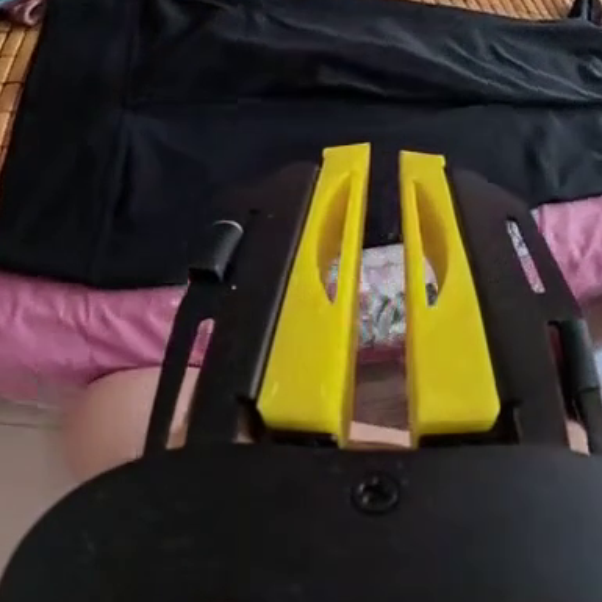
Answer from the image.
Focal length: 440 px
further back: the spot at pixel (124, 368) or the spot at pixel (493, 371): the spot at pixel (124, 368)
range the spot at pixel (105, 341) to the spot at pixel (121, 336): 1.7 cm
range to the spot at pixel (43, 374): 40.8 cm
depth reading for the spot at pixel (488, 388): 6.9 cm
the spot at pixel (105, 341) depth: 39.6 cm
